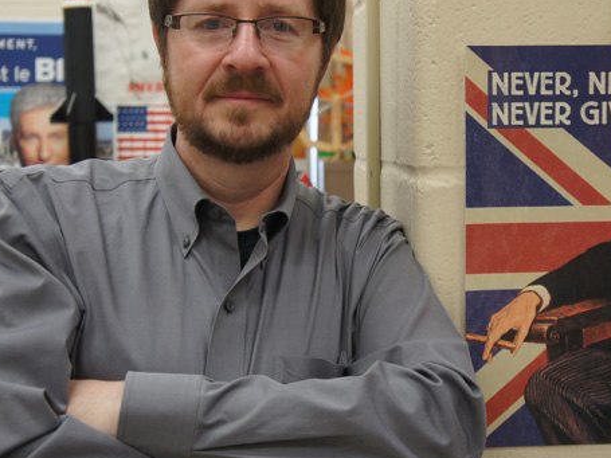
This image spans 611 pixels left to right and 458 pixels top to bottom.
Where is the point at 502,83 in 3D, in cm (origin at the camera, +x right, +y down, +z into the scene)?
(29, -21, 115)

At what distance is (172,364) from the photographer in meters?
1.09

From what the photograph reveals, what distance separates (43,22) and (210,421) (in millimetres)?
3939

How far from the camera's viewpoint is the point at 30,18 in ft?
14.5

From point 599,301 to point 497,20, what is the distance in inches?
17.1

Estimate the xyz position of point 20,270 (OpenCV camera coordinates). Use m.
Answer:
(-0.36, 0.05, 1.05)

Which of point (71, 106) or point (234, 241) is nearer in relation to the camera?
point (234, 241)

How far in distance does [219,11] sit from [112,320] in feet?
1.48

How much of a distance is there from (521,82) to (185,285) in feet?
1.84

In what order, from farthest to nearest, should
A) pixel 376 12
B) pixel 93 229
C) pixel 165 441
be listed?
pixel 376 12 → pixel 93 229 → pixel 165 441

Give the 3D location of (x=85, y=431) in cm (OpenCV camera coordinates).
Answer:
(-25, 23, 96)

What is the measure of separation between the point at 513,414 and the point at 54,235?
27.6 inches

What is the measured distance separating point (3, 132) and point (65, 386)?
3.79 m

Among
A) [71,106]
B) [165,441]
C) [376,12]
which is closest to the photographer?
[165,441]

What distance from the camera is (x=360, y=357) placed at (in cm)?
114

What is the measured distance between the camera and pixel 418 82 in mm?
1165

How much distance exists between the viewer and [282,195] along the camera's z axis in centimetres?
126

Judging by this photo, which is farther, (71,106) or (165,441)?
(71,106)

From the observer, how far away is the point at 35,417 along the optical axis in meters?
0.95

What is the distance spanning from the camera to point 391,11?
4.28 feet

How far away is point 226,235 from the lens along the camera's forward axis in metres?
1.18

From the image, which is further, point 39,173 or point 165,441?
point 39,173

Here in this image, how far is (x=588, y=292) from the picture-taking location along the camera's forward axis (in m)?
1.17
